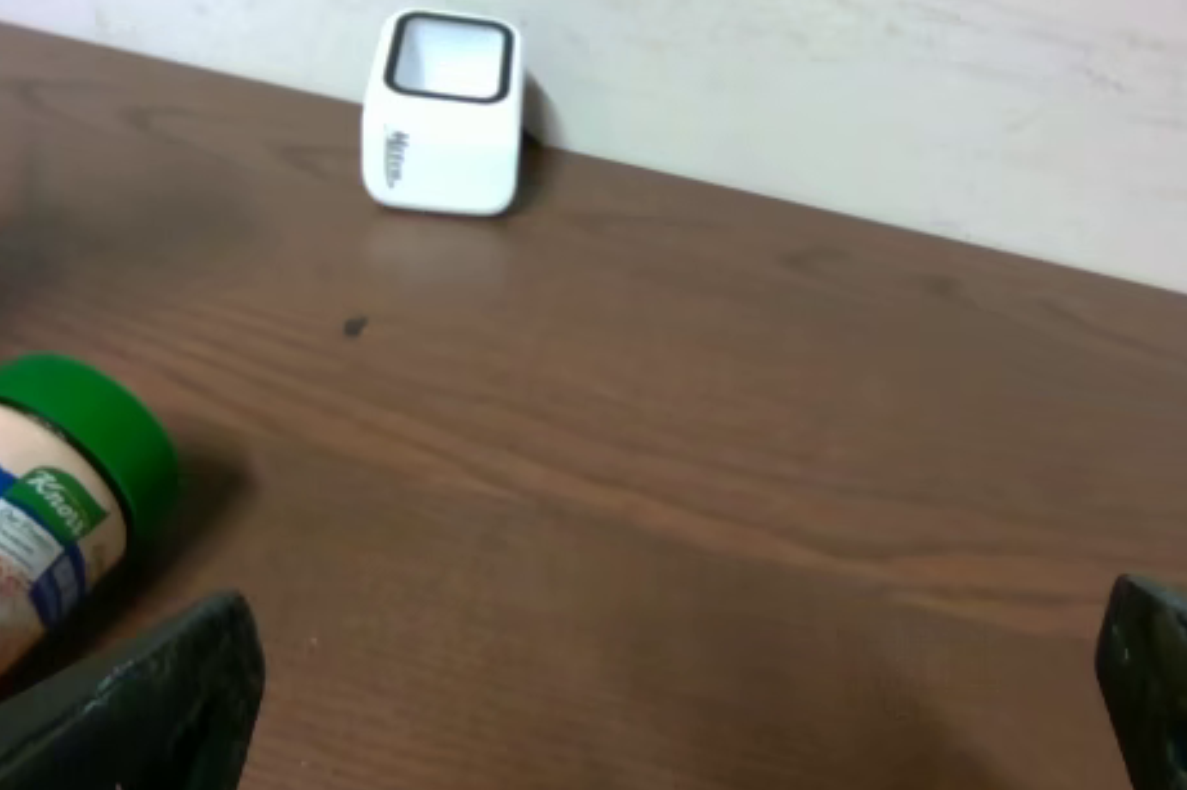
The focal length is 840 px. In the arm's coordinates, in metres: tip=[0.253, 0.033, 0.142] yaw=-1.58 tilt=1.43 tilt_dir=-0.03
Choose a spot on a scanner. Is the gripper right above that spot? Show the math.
Scanner: at (446, 111)
Going straight down, the gripper lands: below the image
Gap right in the image ≈ -0.117 m
Gap up in the image ≈ 0.406 m
Image right, in the arm's axes = (cos(yaw), sin(yaw)) = (cos(-1.58), sin(-1.58)) = (-0.009, -1.000)
Image up, in the arm's axes = (-sin(yaw), cos(yaw)) = (1.000, -0.009)
Move = gap right * image right + gap up * image up = -0.117 * (-0.009, -1.000) + 0.406 * (1.000, -0.009) = (0.407, 0.113) m
Goal = tip + move = (0.253, 0.033) + (0.407, 0.113) = (0.660, 0.146) m
Length of the move = sqrt(0.407^2 + 0.113^2) = 0.422 m
Lined up (within 0.02 m)? 0.422 >= 0.02, so no
